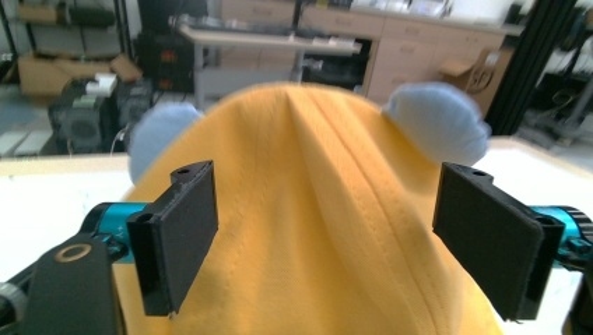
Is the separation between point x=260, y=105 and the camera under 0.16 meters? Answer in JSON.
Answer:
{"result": true}
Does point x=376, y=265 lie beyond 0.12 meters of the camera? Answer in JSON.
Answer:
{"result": false}
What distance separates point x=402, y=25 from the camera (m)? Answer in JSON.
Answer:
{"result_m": 2.52}
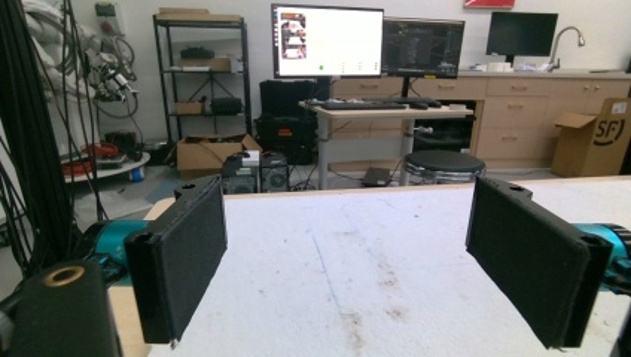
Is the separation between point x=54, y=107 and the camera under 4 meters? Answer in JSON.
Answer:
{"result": true}
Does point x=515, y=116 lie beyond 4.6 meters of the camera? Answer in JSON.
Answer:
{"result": false}
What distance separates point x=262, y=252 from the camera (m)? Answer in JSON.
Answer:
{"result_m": 0.34}
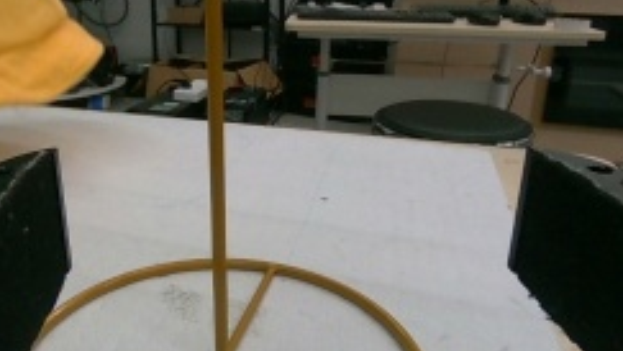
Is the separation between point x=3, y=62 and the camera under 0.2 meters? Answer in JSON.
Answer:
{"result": false}
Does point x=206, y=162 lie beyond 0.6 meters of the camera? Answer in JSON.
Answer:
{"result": false}
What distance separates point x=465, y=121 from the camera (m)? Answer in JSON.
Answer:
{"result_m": 1.18}
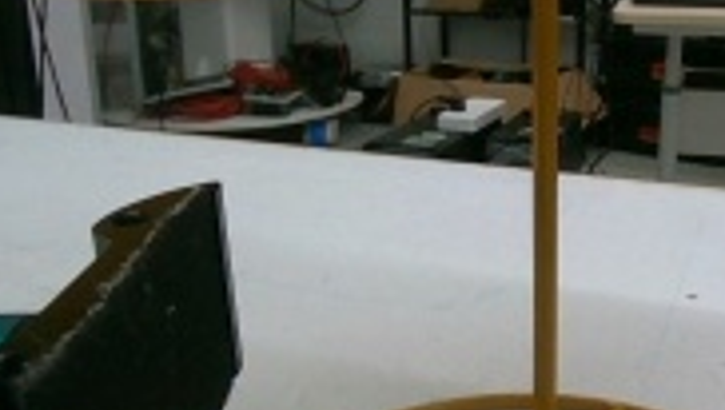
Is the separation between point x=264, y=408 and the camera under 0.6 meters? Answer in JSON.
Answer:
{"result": true}
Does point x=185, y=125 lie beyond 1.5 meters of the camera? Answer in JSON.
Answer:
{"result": true}
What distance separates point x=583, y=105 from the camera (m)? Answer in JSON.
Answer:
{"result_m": 2.80}
